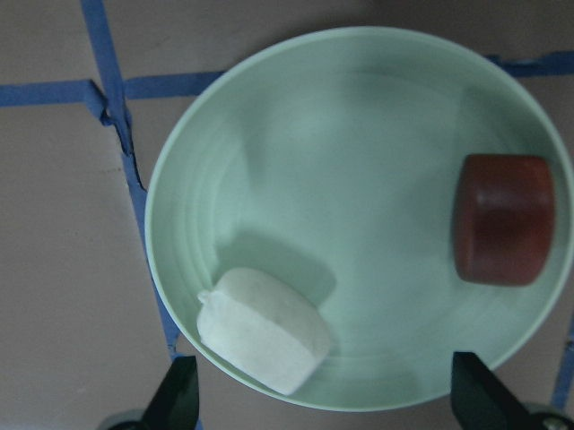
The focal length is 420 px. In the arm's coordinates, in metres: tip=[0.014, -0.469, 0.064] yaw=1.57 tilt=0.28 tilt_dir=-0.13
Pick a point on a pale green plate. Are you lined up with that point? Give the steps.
Pale green plate: at (358, 107)
Going straight down, the gripper lands at: (317, 273)
Gap right in the image ≈ 0.018 m
Gap up in the image ≈ 0.088 m
Image right, in the arm's axes = (cos(yaw), sin(yaw)) = (cos(1.57), sin(1.57)) = (0.001, 1.000)
Image up, in the arm's axes = (-sin(yaw), cos(yaw)) = (-1.000, 0.001)
Move = gap right × image right + gap up × image up = 0.018 × (0.001, 1.000) + 0.088 × (-1.000, 0.001) = (-0.088, 0.018) m
Goal = tip + move = (0.014, -0.469) + (-0.088, 0.018) = (-0.074, -0.451) m
Length of the move = √((-0.088)² + 0.018²) = 0.090 m
Lined up (within 0.02 m)? 0.090 ≥ 0.02, so no
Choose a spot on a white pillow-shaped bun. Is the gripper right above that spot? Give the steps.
White pillow-shaped bun: at (264, 329)
Going straight down, the gripper lands at: (317, 273)
Gap right in the image ≈ -0.025 m
Gap up in the image ≈ -0.006 m
Image right, in the arm's axes = (cos(yaw), sin(yaw)) = (cos(1.57), sin(1.57)) = (0.001, 1.000)
Image up, in the arm's axes = (-sin(yaw), cos(yaw)) = (-1.000, 0.001)
Move = gap right × image right + gap up × image up = -0.025 × (0.001, 1.000) + (-0.006) × (-1.000, 0.001) = (0.006, -0.025) m
Goal = tip + move = (0.014, -0.469) + (0.006, -0.025) = (0.020, -0.494) m
Length of the move = √(0.006² + (-0.025)²) = 0.026 m
Lined up (within 0.02 m)? 0.026 ≥ 0.02, so no
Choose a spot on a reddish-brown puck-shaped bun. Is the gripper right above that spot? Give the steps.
Reddish-brown puck-shaped bun: at (503, 220)
Going straight down, the gripper lands at: (317, 273)
Gap right in the image ≈ 0.074 m
Gap up in the image ≈ 0.047 m
Image right, in the arm's axes = (cos(yaw), sin(yaw)) = (cos(1.57), sin(1.57)) = (0.001, 1.000)
Image up, in the arm's axes = (-sin(yaw), cos(yaw)) = (-1.000, 0.001)
Move = gap right × image right + gap up × image up = 0.074 × (0.001, 1.000) + 0.047 × (-1.000, 0.001) = (-0.047, 0.074) m
Goal = tip + move = (0.014, -0.469) + (-0.047, 0.074) = (-0.033, -0.395) m
Length of the move = √((-0.047)² + 0.074²) = 0.088 m
Lined up (within 0.02 m)? 0.088 ≥ 0.02, so no
